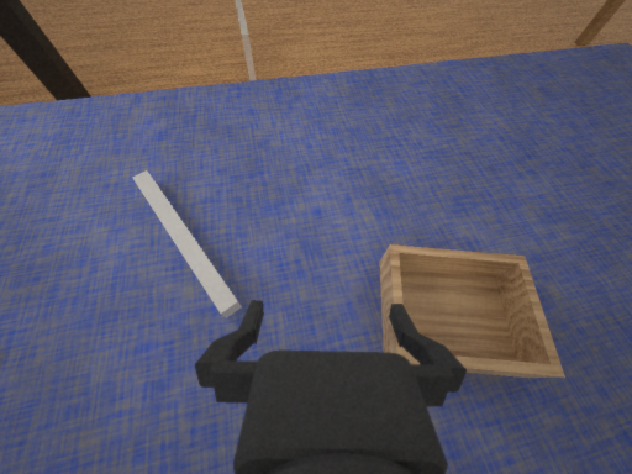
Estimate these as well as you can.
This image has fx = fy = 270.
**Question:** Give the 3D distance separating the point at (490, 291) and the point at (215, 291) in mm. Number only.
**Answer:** 232

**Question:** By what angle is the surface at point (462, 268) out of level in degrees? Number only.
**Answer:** 88

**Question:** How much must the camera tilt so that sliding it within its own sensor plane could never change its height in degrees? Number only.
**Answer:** 29

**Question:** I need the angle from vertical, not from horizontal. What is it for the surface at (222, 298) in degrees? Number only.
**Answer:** 89

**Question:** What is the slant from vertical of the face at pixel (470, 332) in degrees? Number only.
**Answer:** 90

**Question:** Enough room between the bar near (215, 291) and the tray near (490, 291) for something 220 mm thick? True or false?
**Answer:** False.

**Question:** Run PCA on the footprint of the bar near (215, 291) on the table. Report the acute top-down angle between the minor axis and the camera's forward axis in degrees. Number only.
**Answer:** 50

